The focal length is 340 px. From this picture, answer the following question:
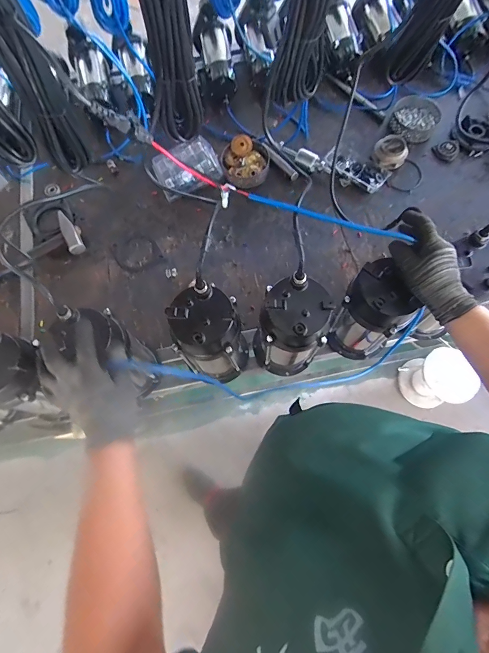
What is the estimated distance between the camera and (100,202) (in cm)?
95.7

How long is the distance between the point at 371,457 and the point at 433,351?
1.129m

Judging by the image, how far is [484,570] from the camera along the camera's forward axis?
18.9 centimetres

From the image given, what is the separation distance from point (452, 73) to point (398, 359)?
1007 millimetres

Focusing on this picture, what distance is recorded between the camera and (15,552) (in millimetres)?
1449

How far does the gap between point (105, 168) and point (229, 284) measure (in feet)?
1.714

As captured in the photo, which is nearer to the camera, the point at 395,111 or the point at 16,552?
the point at 395,111

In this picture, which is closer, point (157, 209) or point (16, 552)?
point (157, 209)

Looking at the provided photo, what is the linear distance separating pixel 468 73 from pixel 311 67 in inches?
35.96

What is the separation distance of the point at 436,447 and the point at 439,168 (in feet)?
3.106

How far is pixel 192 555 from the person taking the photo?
4.734 ft

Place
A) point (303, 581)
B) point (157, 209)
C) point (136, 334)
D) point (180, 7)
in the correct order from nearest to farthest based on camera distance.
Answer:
1. point (303, 581)
2. point (180, 7)
3. point (136, 334)
4. point (157, 209)

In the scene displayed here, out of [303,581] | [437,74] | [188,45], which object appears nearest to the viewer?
[303,581]

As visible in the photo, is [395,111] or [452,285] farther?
[395,111]

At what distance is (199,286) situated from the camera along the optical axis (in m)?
0.567

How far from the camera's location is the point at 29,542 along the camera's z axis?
4.949 ft

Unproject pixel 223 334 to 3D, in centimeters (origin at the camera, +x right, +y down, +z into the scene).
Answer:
(-3.6, 1.3, 58.6)

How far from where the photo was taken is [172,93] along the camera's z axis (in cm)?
53.8

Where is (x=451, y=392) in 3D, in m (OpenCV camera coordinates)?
(0.775, 0.248, 1.289)

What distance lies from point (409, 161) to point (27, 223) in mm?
1097

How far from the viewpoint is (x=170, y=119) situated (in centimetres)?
58.2

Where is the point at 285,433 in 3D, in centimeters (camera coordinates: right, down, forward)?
(5.7, 14.7, 47.4)

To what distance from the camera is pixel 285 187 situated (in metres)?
0.981
